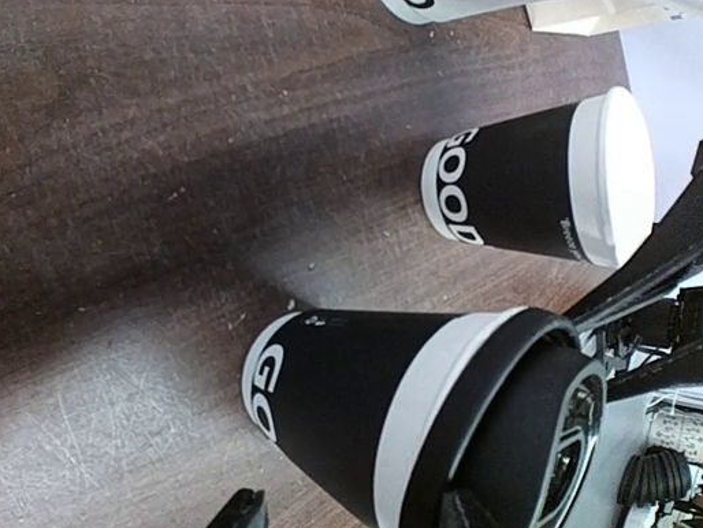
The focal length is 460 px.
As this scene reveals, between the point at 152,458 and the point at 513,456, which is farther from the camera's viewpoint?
the point at 152,458

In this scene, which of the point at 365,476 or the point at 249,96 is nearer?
the point at 365,476

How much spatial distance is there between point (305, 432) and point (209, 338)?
0.201ft

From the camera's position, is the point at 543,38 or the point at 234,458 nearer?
the point at 234,458

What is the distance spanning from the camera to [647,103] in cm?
55.7

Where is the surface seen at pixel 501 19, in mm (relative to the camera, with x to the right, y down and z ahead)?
(114, -186, 306)

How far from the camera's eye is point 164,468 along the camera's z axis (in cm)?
16.3

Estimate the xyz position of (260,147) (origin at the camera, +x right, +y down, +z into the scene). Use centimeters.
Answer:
(-3.8, -4.9, 18.6)

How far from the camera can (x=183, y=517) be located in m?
0.167

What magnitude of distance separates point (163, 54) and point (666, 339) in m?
0.549

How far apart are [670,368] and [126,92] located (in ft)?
0.678

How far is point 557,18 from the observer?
1.055 feet

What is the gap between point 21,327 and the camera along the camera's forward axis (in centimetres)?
12.8

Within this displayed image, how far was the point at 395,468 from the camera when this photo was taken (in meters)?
0.102

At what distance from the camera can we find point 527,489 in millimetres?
86

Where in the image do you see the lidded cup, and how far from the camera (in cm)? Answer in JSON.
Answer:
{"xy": [350, 405], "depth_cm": 12.3}

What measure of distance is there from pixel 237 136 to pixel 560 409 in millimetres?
153

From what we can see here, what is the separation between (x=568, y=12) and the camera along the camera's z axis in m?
0.312
